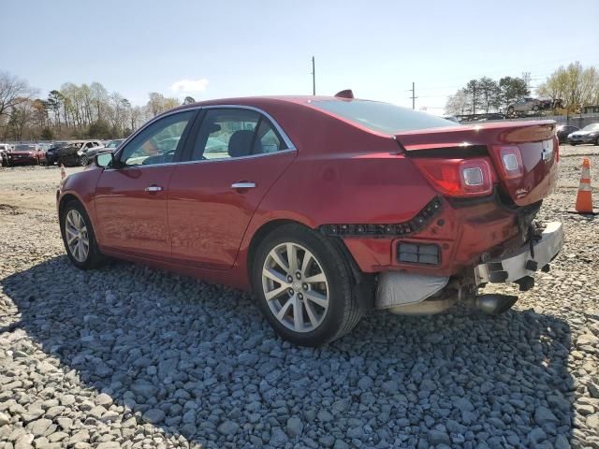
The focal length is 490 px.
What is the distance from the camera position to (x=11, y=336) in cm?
349

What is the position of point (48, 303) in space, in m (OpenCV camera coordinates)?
(-2.10, 0.66, 4.13)

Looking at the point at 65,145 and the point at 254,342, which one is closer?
the point at 254,342

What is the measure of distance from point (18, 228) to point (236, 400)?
6.65 metres

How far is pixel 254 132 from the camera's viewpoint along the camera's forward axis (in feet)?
11.2

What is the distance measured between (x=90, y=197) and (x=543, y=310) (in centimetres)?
408

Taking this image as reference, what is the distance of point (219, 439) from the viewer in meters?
2.35

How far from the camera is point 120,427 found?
8.02 feet

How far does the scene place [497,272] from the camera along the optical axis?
8.93 ft

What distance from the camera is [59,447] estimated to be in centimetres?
228

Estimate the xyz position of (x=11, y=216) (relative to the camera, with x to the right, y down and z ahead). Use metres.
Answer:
(-5.52, -0.15, 9.48)

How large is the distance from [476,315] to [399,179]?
1.55 m

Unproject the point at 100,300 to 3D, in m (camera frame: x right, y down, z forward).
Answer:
(-1.68, 0.65, 4.18)

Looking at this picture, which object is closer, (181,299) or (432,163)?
(432,163)

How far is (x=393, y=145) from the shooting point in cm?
273

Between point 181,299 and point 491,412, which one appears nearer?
point 491,412

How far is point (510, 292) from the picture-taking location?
403 centimetres

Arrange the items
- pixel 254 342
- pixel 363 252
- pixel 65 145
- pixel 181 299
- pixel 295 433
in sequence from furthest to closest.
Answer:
pixel 65 145 → pixel 181 299 → pixel 254 342 → pixel 363 252 → pixel 295 433

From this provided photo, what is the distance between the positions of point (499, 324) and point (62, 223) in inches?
173

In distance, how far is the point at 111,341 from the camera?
3.40 meters

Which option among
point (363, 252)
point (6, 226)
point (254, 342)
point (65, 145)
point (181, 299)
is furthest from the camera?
point (65, 145)

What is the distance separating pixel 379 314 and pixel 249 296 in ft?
3.64

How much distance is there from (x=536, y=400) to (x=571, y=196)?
7778 millimetres
